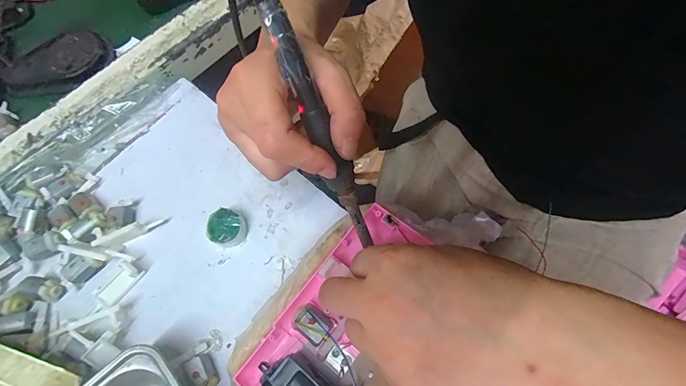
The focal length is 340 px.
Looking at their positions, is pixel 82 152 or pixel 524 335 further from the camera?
pixel 82 152

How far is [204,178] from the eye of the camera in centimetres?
33.8

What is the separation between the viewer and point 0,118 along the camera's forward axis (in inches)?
14.10

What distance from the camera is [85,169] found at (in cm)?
34.3

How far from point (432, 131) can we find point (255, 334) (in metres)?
0.30

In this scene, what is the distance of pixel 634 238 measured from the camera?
0.35 meters

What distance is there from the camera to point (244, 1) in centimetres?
42.0

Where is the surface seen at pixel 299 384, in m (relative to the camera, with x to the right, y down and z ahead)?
(-0.026, 0.115, 0.201)

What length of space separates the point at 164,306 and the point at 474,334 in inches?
10.09

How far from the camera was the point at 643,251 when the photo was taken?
352 mm

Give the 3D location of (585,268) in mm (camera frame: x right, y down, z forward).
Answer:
(244, 76, 340)

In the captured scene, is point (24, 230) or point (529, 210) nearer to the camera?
point (24, 230)

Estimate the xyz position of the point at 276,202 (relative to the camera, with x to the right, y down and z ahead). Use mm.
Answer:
(-64, 9, 322)

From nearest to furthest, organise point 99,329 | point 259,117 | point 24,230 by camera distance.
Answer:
point 259,117, point 99,329, point 24,230

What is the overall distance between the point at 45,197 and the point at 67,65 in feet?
0.51

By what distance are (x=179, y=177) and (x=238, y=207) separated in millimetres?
73

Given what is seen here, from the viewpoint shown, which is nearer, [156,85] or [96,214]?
[96,214]

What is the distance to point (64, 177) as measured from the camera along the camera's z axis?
0.32m

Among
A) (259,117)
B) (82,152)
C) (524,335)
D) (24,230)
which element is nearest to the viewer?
(524,335)

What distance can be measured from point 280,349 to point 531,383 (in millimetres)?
164

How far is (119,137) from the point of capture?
356 millimetres

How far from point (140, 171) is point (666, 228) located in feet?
1.82

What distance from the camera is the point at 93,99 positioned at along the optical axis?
36.2cm
